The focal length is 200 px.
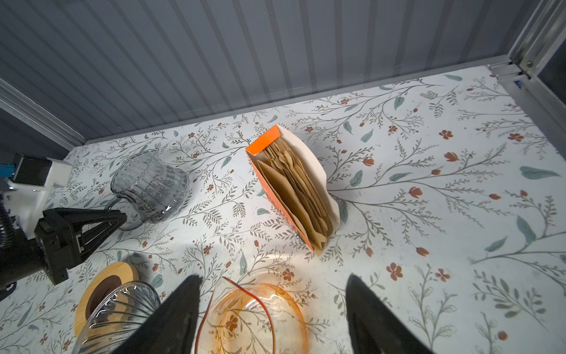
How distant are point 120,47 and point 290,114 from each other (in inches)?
15.83

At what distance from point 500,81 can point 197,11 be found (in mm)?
530

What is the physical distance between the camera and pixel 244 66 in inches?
17.42

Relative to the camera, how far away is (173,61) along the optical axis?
0.453 metres

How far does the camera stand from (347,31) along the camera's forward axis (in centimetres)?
36.7

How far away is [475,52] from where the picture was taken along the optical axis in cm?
37.1

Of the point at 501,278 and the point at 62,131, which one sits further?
the point at 62,131

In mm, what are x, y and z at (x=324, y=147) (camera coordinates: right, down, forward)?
(93, -43, 359)

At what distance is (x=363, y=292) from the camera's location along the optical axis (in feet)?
0.260

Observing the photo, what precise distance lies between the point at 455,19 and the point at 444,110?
15.0 cm

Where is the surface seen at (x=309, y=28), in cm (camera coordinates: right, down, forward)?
(6.9, -25.2, 36.9)

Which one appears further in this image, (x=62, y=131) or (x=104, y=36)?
(x=62, y=131)

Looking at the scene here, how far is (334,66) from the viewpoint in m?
0.421

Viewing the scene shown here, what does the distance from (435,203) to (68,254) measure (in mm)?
484

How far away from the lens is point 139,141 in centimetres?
56.3

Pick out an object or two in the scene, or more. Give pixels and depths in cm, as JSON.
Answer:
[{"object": "orange box", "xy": [263, 141], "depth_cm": 25.2}]

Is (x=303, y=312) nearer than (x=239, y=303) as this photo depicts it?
Yes

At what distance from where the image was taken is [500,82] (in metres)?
0.318
